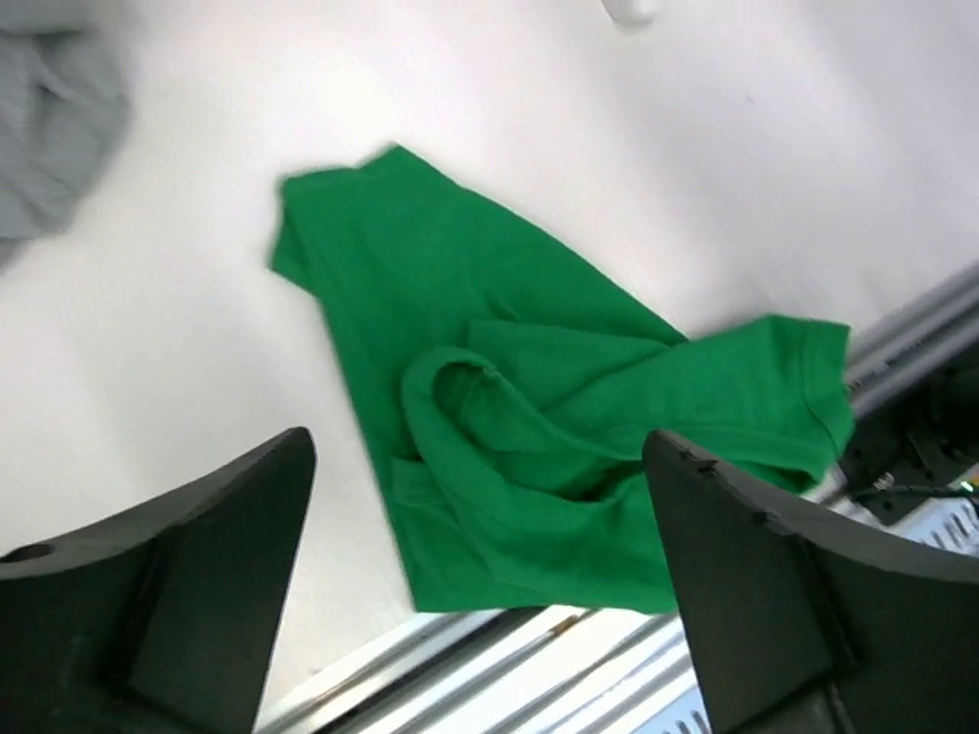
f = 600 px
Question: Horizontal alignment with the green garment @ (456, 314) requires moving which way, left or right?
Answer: Left

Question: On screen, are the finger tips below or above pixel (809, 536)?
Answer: Above

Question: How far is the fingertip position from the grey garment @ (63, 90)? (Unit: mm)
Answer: Around 333 millimeters

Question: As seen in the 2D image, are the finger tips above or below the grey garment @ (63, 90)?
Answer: Below

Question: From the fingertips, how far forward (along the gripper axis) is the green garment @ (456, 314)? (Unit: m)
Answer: Around 0.17 meters

